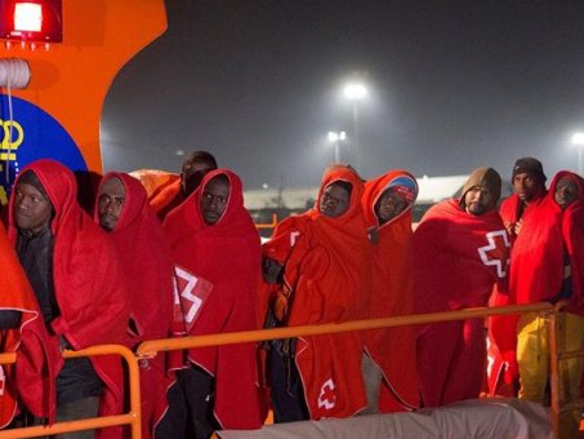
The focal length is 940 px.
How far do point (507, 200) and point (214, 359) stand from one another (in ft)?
10.2

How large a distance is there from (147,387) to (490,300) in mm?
3012

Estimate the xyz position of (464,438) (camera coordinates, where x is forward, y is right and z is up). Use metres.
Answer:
(5.28, 0.98, -1.24)

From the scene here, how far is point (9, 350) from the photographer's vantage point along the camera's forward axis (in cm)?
392

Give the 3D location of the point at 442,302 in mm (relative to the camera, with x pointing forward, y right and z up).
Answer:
(5890, 953, -525)

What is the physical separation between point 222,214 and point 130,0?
131 cm

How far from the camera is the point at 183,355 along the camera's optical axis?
4901mm

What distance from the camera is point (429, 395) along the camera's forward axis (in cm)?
587

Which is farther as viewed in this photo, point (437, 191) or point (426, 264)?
point (437, 191)

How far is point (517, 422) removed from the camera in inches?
216

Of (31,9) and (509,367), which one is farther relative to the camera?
(509,367)

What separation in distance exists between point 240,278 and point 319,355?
0.61m

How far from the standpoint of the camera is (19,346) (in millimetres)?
3676

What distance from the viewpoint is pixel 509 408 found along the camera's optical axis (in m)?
5.49

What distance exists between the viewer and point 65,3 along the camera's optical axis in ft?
16.0

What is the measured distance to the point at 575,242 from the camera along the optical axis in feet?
19.9

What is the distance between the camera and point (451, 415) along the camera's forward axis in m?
5.30

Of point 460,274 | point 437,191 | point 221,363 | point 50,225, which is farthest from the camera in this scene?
point 437,191

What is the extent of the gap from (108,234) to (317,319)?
124 centimetres

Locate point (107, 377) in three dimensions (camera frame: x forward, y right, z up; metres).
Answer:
(4.03, -0.79, -0.68)

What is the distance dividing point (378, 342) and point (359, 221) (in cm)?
73

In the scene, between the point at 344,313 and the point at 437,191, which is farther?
the point at 437,191

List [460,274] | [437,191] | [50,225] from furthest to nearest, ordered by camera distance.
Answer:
1. [437,191]
2. [460,274]
3. [50,225]
